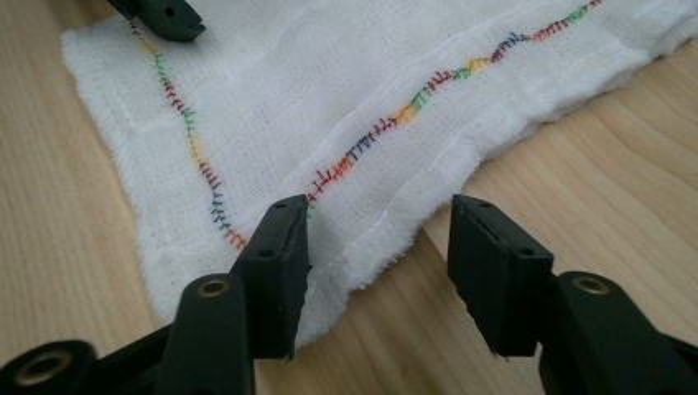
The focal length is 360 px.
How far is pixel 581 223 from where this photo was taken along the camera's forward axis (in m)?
0.118

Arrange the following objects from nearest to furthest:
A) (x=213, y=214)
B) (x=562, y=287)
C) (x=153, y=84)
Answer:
1. (x=562, y=287)
2. (x=213, y=214)
3. (x=153, y=84)

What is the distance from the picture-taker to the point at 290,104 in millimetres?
117

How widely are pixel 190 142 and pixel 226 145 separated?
0.012 metres

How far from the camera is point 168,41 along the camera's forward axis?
141mm

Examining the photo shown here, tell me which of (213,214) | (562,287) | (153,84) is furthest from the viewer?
(153,84)

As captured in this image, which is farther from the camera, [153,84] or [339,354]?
[153,84]

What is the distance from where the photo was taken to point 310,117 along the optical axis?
0.122 m

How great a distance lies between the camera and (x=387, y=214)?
0.368 ft

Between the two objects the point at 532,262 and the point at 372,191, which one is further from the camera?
the point at 372,191

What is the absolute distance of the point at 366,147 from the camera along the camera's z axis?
12.0cm

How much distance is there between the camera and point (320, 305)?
0.103 meters

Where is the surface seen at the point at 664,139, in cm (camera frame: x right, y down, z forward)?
(11.6, -2.1, 13.1)

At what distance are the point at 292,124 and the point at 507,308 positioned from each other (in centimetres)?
7.9

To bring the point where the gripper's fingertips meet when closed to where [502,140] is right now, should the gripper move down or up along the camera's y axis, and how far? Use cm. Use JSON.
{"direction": "up", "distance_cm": 2.6}

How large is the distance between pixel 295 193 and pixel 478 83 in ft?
0.263

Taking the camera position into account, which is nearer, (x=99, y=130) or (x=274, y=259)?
(x=274, y=259)

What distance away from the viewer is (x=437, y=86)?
12.8 centimetres

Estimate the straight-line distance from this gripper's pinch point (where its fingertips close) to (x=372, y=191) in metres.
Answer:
0.009

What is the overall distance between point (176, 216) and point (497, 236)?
83 millimetres

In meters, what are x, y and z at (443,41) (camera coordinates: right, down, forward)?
(0.036, -0.059, 0.136)

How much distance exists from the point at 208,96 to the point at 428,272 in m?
0.092

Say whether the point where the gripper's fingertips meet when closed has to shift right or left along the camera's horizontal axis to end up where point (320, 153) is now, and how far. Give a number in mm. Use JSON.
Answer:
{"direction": "left", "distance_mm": 18}

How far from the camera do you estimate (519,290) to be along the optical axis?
0.066 m

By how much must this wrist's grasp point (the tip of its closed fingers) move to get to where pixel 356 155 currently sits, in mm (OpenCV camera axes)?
(-6, -20, 7)

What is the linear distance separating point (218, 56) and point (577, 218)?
0.137 meters

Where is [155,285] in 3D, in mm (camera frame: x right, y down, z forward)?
(-57, 26, 105)
